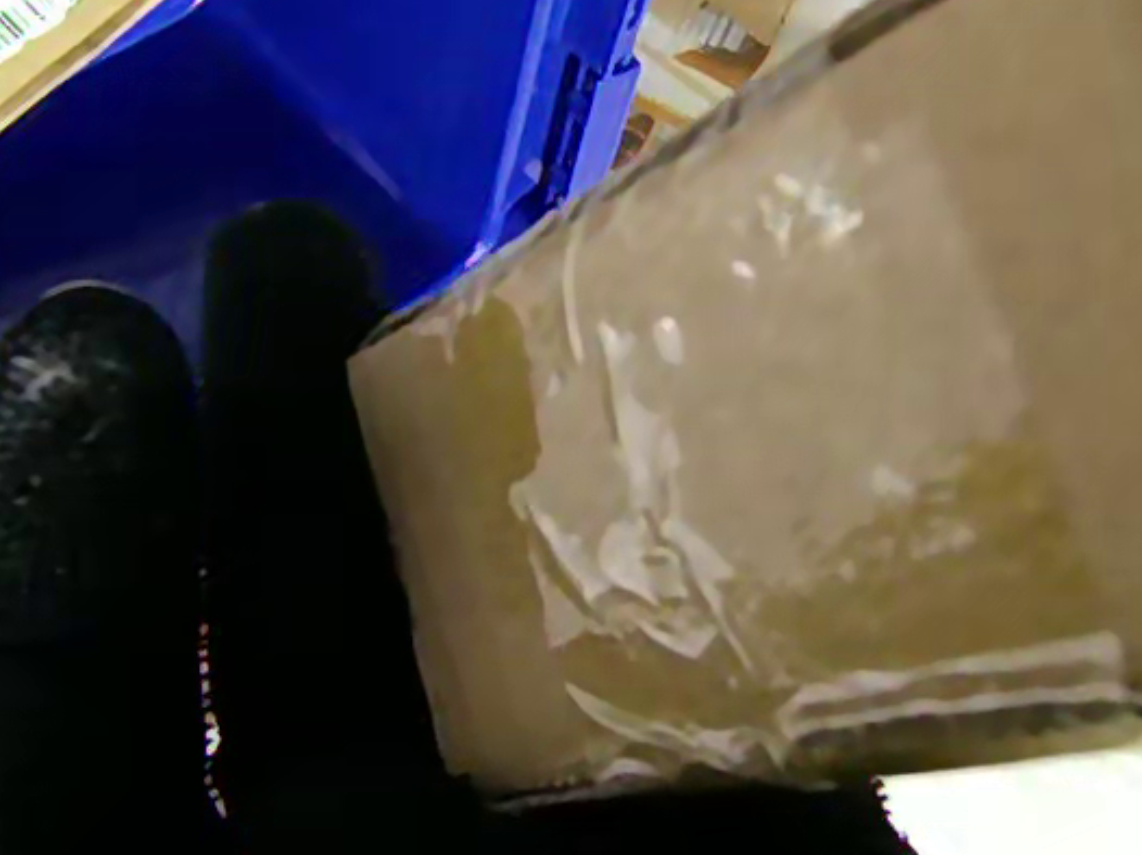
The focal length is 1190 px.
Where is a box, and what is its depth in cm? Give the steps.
Pixel: (917, 450)
Edge pixels: (872, 8), (958, 765)
Apparent span = √((958 − 872)² + (765 − 8)²) = 762 px
Real span ≈ 4.7 cm
Depth = focal length × real span / apparent span = 1190 × 4.7 / 762 = 7.3 cm
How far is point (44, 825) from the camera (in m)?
0.098
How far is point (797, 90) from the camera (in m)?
0.075
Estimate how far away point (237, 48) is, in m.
0.380
